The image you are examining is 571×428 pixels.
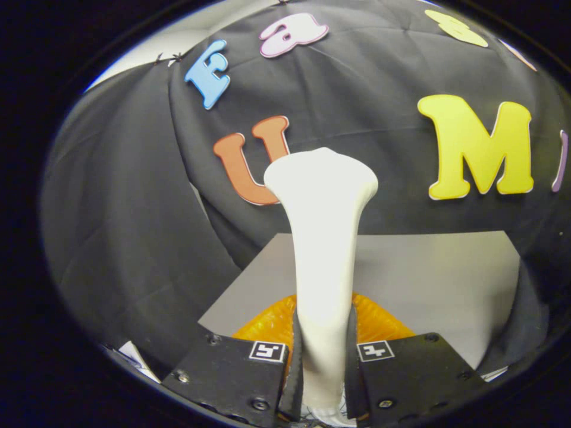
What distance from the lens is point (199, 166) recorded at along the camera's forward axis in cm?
62.6

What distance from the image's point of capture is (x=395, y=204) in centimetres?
44.9

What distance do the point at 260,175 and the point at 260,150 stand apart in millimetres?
90

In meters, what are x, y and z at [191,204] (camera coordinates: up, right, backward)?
(0.042, -0.360, -0.658)

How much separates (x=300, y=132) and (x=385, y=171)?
252 mm

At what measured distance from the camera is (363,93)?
34.2 cm

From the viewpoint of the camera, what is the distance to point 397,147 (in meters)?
0.375

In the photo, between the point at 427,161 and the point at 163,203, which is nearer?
the point at 427,161

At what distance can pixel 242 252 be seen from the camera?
2.581ft

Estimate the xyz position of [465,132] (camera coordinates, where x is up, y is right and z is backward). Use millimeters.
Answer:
(221, 382, -240)

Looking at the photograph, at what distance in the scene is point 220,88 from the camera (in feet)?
1.544

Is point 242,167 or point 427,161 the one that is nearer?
point 427,161

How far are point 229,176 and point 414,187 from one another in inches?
22.56

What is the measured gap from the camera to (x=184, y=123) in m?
0.557

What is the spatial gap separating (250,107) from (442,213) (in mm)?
648

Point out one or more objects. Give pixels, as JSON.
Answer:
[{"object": "grey table", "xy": [440, 279]}, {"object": "orange garment", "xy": [377, 324]}, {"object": "white garment steamer", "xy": [324, 238]}]

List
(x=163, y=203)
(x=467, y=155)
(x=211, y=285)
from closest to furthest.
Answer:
(x=467, y=155) < (x=163, y=203) < (x=211, y=285)

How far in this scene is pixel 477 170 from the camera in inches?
10.39
